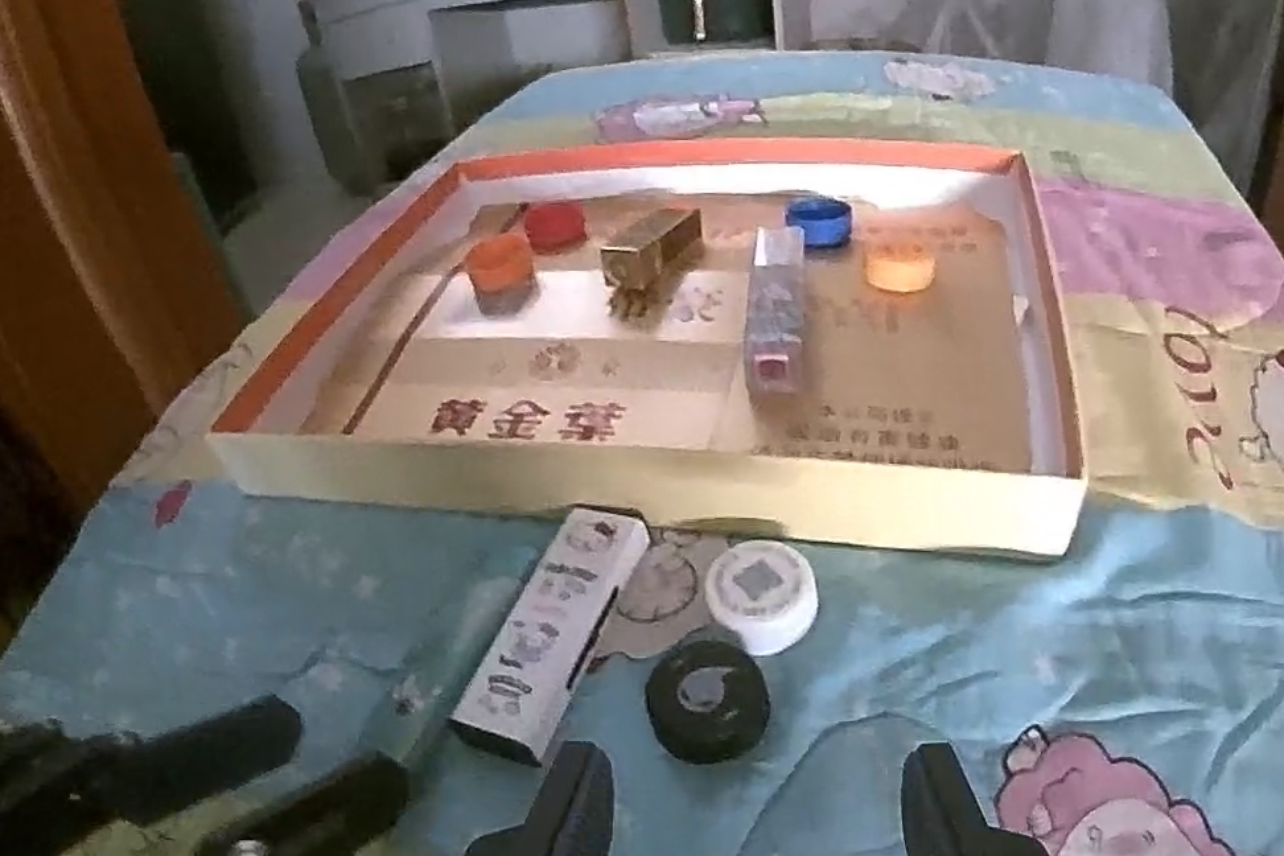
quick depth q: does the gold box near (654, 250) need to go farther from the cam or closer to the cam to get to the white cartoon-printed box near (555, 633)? Closer
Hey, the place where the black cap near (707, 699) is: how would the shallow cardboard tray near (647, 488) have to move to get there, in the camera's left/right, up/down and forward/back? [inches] 0.8 inches right, then 2.1 inches down, then 1.5 inches back
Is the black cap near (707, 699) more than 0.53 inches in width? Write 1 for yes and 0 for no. 1
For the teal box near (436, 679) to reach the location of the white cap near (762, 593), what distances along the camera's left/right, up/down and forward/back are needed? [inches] 3.4 inches right, then 0.9 inches up, then 0.2 inches forward
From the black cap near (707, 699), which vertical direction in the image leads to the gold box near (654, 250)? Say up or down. Up
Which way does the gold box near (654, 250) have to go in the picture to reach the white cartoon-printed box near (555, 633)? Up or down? Down
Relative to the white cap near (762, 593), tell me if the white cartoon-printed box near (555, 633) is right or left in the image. Left
